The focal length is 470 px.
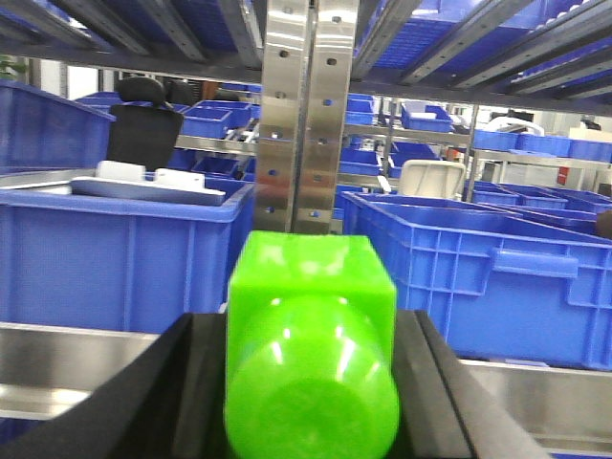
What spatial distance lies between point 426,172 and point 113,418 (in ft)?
9.310

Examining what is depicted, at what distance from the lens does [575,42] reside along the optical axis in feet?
2.895

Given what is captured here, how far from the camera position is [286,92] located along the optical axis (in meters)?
0.557

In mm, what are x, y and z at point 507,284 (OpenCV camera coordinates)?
(255, 92, 568)

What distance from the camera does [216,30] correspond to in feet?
3.411

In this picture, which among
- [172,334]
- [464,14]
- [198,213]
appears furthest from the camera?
[464,14]

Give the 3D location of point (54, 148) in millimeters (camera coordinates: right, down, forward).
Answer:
(-470, -115, 934)

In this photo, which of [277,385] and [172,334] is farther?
[172,334]

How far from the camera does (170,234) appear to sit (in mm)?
518

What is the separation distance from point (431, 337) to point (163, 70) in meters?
1.268

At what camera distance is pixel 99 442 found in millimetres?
64

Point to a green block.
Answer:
(312,306)

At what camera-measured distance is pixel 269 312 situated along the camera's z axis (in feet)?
0.276

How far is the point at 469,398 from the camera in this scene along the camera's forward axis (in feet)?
0.263

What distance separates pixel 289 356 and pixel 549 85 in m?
1.308

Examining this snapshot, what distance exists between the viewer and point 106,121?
107.5 centimetres

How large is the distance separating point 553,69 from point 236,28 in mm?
731

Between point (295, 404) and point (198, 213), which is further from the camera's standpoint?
point (198, 213)
